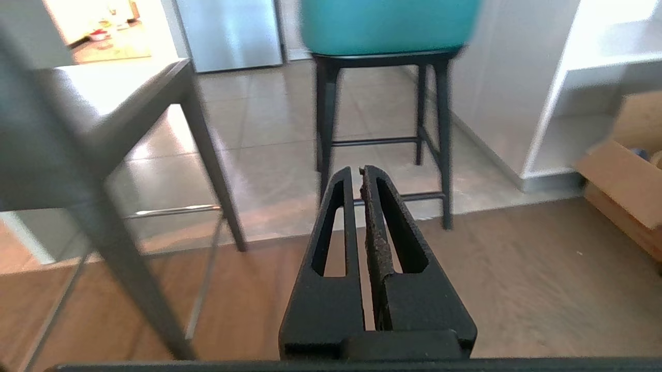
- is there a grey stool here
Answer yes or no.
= Yes
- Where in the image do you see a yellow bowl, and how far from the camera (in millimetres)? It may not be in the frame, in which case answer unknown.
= unknown
